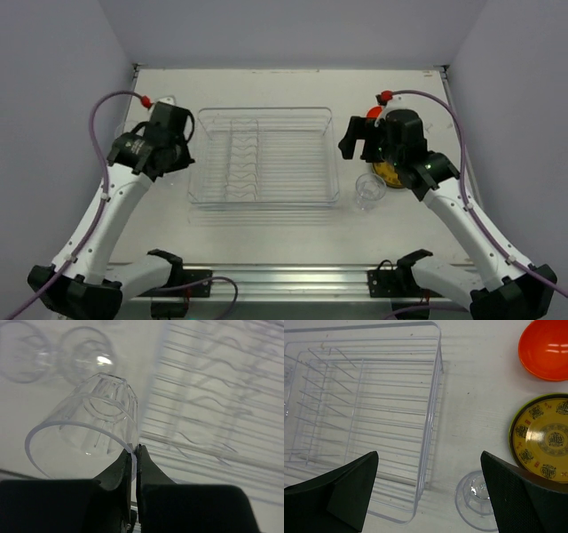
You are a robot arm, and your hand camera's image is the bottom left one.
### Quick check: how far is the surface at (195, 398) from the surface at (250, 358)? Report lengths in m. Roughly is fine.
Approximately 0.13 m.

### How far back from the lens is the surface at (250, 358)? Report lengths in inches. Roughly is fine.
Its depth is about 13 in.

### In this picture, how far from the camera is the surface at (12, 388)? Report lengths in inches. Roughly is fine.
It's about 13 in away.

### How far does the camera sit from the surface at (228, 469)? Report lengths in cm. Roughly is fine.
Maybe 38 cm.

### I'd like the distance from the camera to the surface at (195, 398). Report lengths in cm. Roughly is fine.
34 cm or so.

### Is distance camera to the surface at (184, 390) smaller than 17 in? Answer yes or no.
yes

